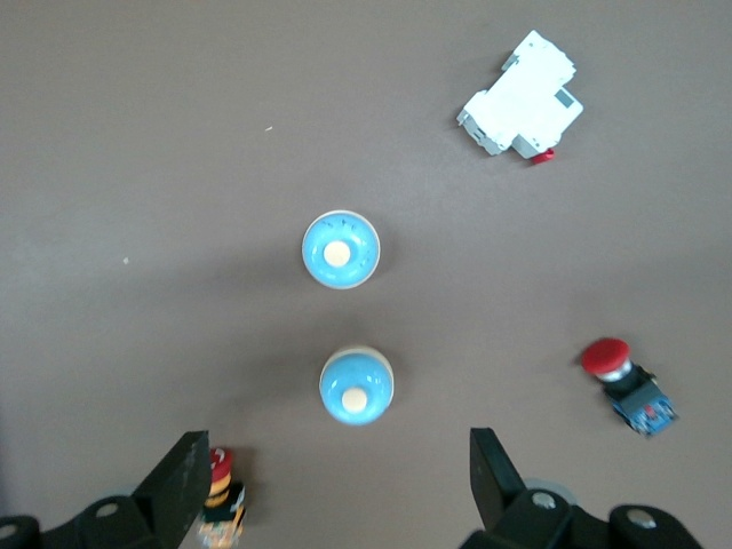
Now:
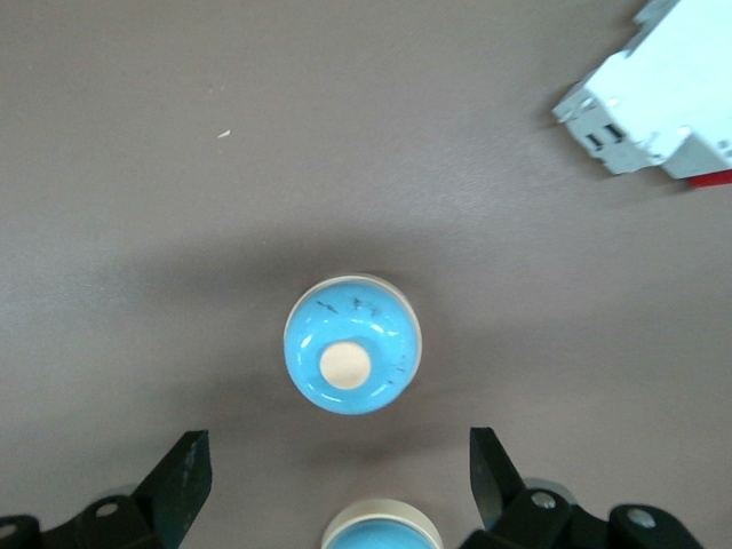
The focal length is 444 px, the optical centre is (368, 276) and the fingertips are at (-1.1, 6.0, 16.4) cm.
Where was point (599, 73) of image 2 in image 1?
[471, 101]
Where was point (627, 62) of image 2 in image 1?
[487, 94]
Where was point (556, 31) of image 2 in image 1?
[458, 74]
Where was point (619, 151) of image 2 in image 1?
[487, 142]
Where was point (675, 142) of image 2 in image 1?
[510, 138]
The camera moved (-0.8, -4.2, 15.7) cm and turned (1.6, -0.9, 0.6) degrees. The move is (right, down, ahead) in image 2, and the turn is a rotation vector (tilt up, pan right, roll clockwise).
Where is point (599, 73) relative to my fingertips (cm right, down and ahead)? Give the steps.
In image 1: (471, 101)
Lens distortion: small
With the camera's turn undone = (471, 101) rotated by (-1.6, 0.9, -0.6) degrees = (475, 113)
Shift in x = 475 − 599 = -124 px
Pixels from centre = 475 − 368 = 107 px
Depth = (focal length × move right − pixels from centre × move ahead) / shift = (444 × (-0.8) − 107 × 15.7) / (-124) = (-355.2 − 1679.9) / (-124) = -2035.1 / (-124) = 16.4 cm
Right of the camera = (x − centre x) × depth / focal length = (599 − 368) × 16.4 / 444 = 8.5 cm
Down from the camera = (y − centre y) × depth / focal length = (73 − 276) × 16.4 / 444 = -7.5 cm
From the fingertips = (right, down, depth) − fingertips = (8.5, -7.5, 16.4) − (-1.1, 6.0, 16.4) = (9.6, -13.5, 0.0) cm
Between the fingers? no
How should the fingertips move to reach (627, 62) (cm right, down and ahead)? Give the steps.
In image 1: (487, 94)
Lens distortion: small
With the camera's turn undone = (487, 94) rotated by (-1.6, 0.9, -0.6) degrees = (491, 106)
Shift in x = 491 − 627 = -136 px
Pixels from centre = 491 − 368 = 123 px
Depth = (focal length × move right − pixels from centre × move ahead) / shift = (444 × (-0.8) − 123 × 15.7) / (-136) = (-355.2 − 1931.1) / (-136) = -2286.3 / (-136) = 16.8 cm
Right of the camera = (x − centre x) × depth / focal length = (627 − 368) × 16.8 / 444 = 9.8 cm
Down from the camera = (y − centre y) × depth / focal length = (62 − 276) × 16.8 / 444 = -8.1 cm
From the fingertips = (right, down, depth) − fingertips = (9.8, -8.1, 16.8) − (-1.1, 6.0, 16.4) = (10.9, -14.1, 0.4) cm
Between the fingers? no
